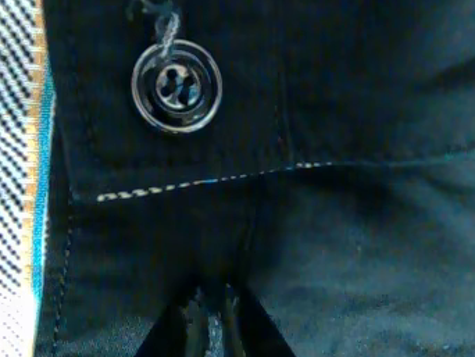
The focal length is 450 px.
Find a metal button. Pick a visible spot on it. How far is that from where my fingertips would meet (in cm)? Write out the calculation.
Where the fingertips would meet: pixel (209, 305), depth ≈ 9.5 cm
Metal button: pixel (175, 79), depth ≈ 8.7 cm
Ahead = object depth − fingertip depth = 8.7 − 9.5 = -0.8 cm
Right of the fingertips ≈ -0.6 cm
Down from the fingertips ≈ -4.6 cm
Total distance = √(ahead² + right² + down²) = √((-0.8)² + (-0.6)² + (-4.6)²) = 4.7 cm
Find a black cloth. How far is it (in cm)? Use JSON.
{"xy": [422, 25], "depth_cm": 9.6}
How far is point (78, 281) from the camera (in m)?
0.094
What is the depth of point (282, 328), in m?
0.108
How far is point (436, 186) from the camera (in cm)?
10.6
